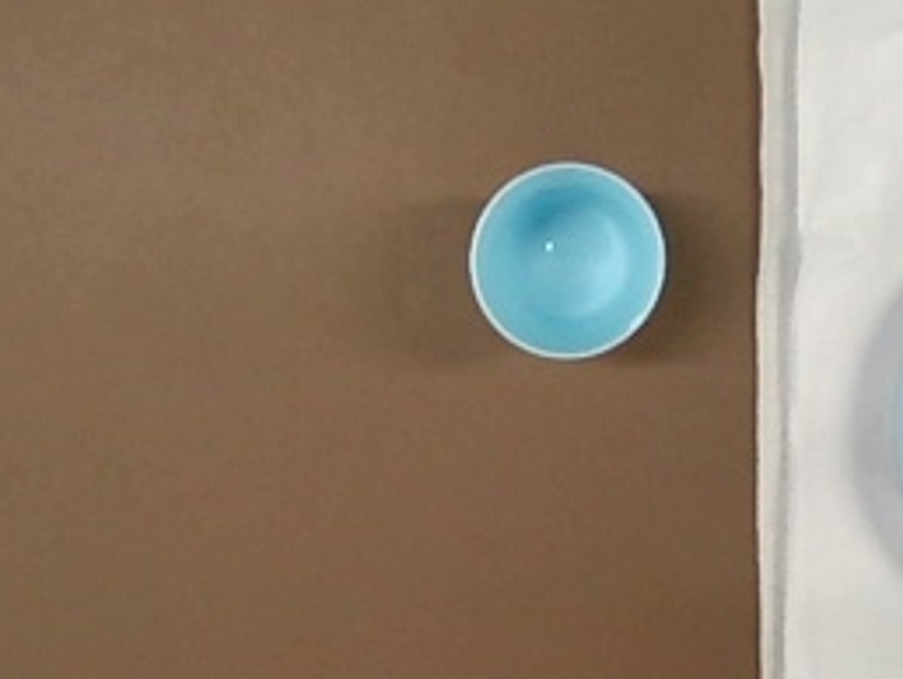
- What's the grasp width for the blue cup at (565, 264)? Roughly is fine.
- Approx. 8 cm.
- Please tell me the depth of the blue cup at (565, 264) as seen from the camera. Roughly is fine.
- Approx. 60 cm.
